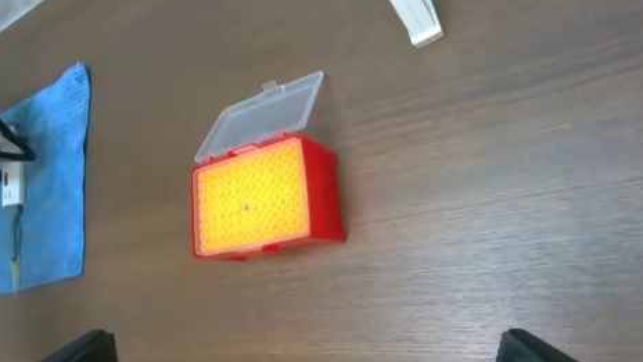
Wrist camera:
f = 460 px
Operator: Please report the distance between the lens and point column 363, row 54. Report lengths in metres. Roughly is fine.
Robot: 0.41 metres
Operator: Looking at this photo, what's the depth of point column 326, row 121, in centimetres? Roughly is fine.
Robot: 42 centimetres
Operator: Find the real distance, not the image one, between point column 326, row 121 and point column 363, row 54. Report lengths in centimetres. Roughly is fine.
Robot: 7 centimetres
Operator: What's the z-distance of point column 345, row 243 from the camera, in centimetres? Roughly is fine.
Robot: 38 centimetres
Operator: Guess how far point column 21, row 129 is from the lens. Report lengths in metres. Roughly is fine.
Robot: 0.70 metres
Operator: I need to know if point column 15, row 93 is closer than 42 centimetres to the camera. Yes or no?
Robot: no
